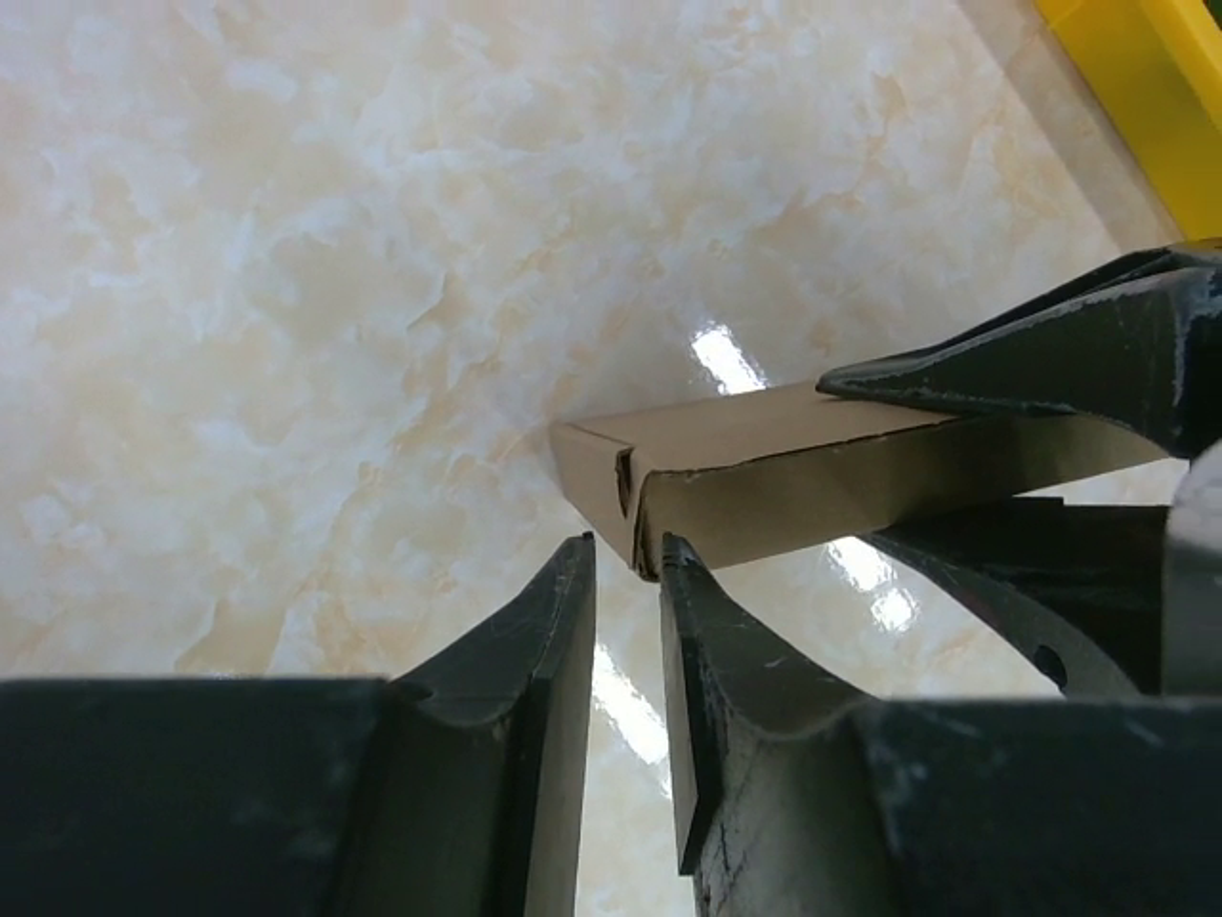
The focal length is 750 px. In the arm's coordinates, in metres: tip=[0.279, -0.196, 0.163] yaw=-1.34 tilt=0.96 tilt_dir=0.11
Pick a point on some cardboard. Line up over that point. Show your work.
Cardboard: at (770, 472)
Spot straight below the gripper: (610, 551)
Gap right in the picture: about 0.033 m
Gap up in the picture: about 0.018 m
Picture right, in the arm's axes = (cos(yaw), sin(yaw)) = (cos(-1.34), sin(-1.34)) = (0.229, -0.973)
Picture up, in the arm's axes = (-sin(yaw), cos(yaw)) = (0.973, 0.229)
Move = gap right * picture right + gap up * picture up = 0.033 * (0.229, -0.973) + 0.018 * (0.973, 0.229) = (0.025, -0.028) m
New position = tip + move = (0.279, -0.196) + (0.025, -0.028) = (0.304, -0.224) m
Length of the move = sqrt(0.025^2 + (-0.028)^2) = 0.038 m
Already lined up (within 0.02 m)? 0.038 >= 0.02, so no
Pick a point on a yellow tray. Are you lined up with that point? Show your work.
Yellow tray: at (1148, 56)
Spot straight below the gripper: (610, 551)
Gap right in the picture: about 0.234 m
Gap up in the picture: about 0.198 m
Picture right, in the arm's axes = (cos(yaw), sin(yaw)) = (cos(-1.34), sin(-1.34)) = (0.229, -0.973)
Picture up, in the arm's axes = (-sin(yaw), cos(yaw)) = (0.973, 0.229)
Move = gap right * picture right + gap up * picture up = 0.234 * (0.229, -0.973) + 0.198 * (0.973, 0.229) = (0.246, -0.182) m
New position = tip + move = (0.279, -0.196) + (0.246, -0.182) = (0.525, -0.378) m
Length of the move = sqrt(0.246^2 + (-0.182)^2) = 0.306 m
Lined up (within 0.02 m)? 0.306 >= 0.02, so no
